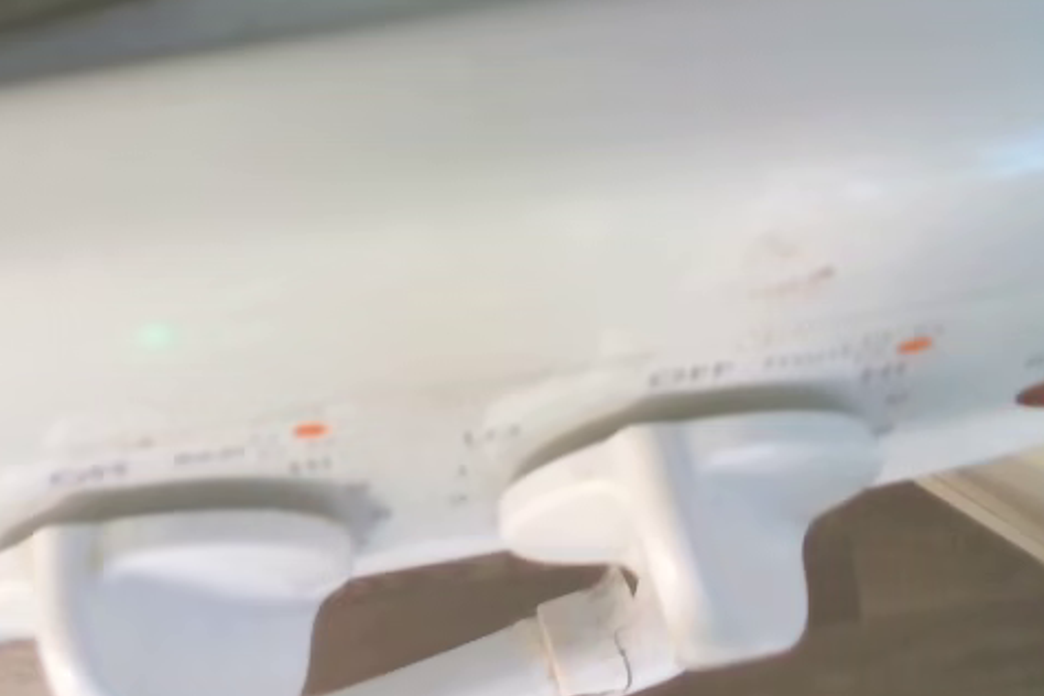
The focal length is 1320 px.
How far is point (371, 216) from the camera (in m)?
0.12
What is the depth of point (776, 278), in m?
0.13
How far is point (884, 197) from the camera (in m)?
0.12
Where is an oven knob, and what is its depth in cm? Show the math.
Pixel: (705, 505)
Edges: (682, 422), (707, 665)
Size in the image = sqrt((707 - 682)**2 + (665 - 422)**2) = 244 px
True size ~ 2.9 cm
Distance from the camera = focal length * true size / size in the image = 1320 * 2.9 / 244 = 15.7 cm
